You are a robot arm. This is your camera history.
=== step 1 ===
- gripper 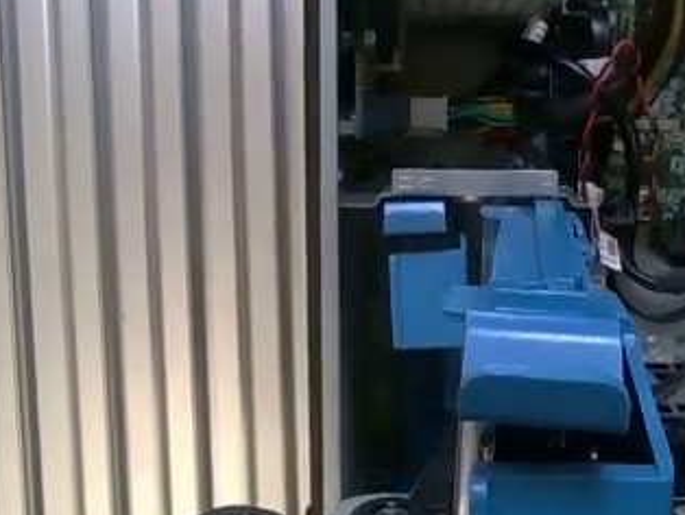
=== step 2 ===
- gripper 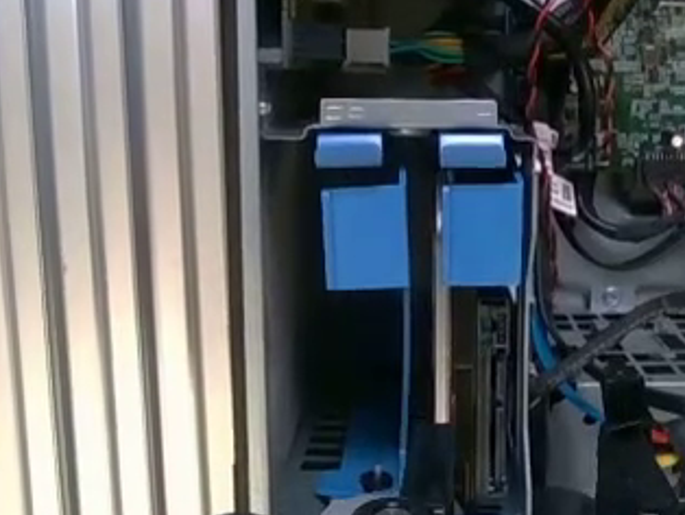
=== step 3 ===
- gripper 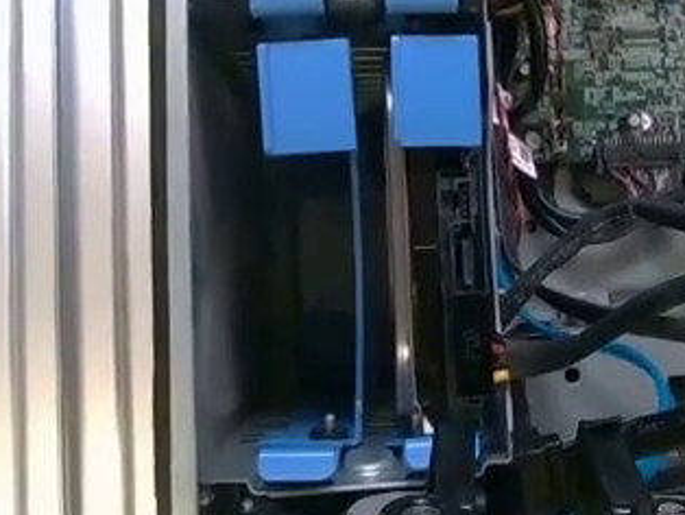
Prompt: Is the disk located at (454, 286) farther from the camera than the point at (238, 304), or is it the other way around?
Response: the point at (238, 304)

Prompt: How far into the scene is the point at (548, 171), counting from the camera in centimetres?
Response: roughly 33.8 centimetres

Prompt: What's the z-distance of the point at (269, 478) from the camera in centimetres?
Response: roughly 18.9 centimetres

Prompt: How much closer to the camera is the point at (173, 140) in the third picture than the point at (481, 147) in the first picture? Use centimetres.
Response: 10.6 centimetres

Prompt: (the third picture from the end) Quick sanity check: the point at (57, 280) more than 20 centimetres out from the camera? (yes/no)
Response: yes

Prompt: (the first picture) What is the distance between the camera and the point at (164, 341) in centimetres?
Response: roughly 39.7 centimetres

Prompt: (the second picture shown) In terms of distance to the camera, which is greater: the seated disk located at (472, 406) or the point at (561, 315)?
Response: the point at (561, 315)

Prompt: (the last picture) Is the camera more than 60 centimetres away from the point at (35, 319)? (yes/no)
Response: no

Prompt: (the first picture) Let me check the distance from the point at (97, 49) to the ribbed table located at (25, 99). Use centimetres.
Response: roughly 3.7 centimetres

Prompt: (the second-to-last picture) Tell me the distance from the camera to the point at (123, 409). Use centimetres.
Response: roughly 39.4 centimetres

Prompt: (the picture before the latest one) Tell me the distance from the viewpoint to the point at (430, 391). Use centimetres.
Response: roughly 23.7 centimetres

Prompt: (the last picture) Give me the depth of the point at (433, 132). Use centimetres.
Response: roughly 19.7 centimetres

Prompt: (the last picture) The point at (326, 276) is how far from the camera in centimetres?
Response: roughly 34.1 centimetres

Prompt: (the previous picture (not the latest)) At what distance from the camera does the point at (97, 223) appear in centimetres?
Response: roughly 37.9 centimetres

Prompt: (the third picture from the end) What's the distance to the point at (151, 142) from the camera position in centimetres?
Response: roughly 38.4 centimetres

